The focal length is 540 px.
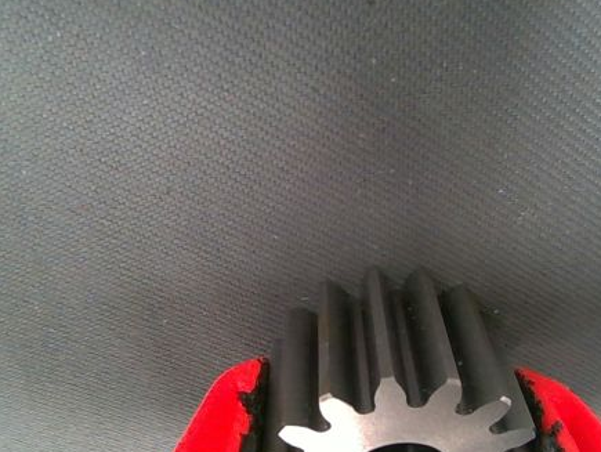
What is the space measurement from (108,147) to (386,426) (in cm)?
5.5

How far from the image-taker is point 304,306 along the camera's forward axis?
93mm

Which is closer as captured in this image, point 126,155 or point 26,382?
point 126,155

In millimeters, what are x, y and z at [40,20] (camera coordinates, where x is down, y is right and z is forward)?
(-25, -32, 69)

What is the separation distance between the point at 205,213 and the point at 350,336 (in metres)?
0.03

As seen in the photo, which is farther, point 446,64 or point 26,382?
point 26,382

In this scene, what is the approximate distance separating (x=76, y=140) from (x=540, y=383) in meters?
0.08

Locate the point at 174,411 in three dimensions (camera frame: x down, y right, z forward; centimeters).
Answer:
(3.7, -2.5, 10.8)

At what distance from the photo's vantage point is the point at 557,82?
0.07m

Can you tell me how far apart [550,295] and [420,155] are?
37 millimetres

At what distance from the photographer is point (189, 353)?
3.91 inches

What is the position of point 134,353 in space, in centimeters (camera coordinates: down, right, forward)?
(2.3, -3.0, 9.9)

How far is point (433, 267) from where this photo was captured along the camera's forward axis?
88mm

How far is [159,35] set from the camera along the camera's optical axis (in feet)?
0.23

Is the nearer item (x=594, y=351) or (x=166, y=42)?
(x=166, y=42)

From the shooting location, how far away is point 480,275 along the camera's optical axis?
89 millimetres

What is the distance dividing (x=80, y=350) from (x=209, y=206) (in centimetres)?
4.0

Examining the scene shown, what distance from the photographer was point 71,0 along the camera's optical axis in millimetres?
68

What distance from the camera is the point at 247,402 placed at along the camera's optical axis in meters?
0.08

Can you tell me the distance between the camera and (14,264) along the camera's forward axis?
0.292 feet

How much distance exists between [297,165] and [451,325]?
3.6cm
